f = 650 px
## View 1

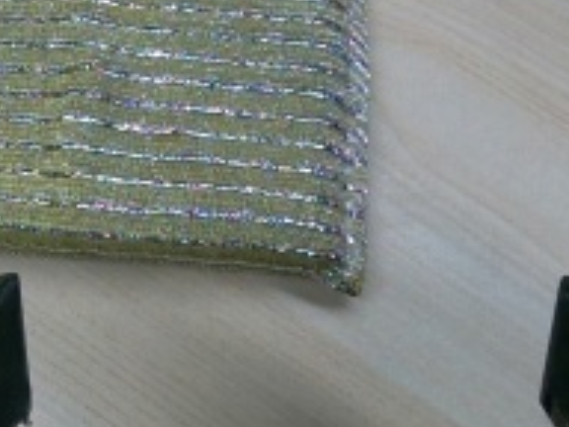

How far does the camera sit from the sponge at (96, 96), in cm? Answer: 15.6 centimeters.
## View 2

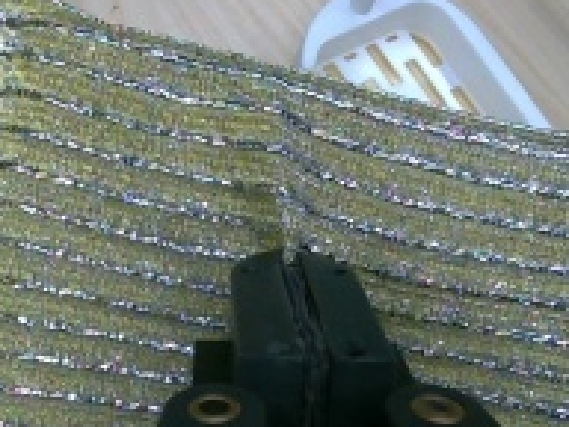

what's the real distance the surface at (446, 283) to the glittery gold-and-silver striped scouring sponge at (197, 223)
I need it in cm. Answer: 4.8 centimeters.
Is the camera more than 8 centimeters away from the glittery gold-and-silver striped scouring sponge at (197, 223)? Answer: Yes.
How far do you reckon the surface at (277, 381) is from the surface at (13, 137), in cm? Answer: 6.8 centimeters.
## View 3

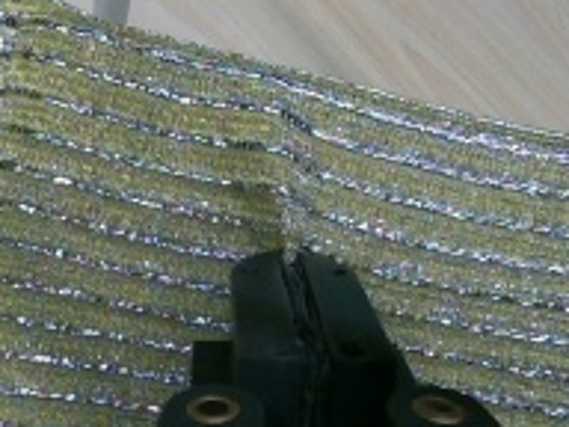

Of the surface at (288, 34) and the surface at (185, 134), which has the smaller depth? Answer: The surface at (185, 134).
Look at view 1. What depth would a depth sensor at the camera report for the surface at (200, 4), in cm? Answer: 16.9 centimeters.
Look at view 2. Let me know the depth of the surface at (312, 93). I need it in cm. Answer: 12.7 centimeters.
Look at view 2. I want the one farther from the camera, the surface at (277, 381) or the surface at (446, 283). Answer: The surface at (446, 283).
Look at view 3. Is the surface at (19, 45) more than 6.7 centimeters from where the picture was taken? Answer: Yes.
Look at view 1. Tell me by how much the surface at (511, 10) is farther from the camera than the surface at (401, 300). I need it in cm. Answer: 2.8 centimeters.
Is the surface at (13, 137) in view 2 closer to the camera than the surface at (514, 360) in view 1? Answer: Yes.
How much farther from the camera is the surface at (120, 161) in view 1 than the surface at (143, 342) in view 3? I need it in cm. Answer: 3.6 centimeters.
